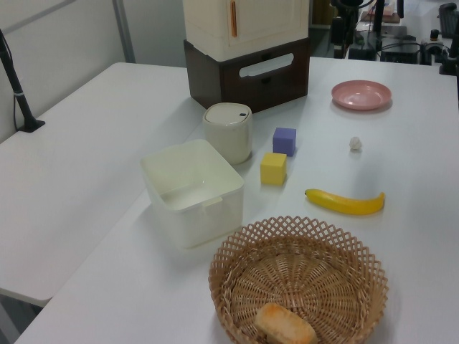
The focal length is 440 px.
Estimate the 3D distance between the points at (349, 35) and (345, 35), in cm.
9.2
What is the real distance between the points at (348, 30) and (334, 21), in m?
0.05
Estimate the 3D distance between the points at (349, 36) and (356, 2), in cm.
12.9
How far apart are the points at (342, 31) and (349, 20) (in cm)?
4.7
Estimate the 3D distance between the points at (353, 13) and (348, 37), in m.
0.08
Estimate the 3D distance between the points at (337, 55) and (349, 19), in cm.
8.3
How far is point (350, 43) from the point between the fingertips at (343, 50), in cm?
4.3
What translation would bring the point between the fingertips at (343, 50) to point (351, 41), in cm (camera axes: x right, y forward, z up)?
2.4, 2.3, 2.8
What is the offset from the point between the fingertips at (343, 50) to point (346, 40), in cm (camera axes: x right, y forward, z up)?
1.2, 2.6, 3.3
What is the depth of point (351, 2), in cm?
97.3
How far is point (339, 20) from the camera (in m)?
0.97
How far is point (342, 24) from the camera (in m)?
0.97
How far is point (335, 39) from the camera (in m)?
1.01
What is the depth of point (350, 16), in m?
1.01
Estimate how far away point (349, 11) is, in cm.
100.8
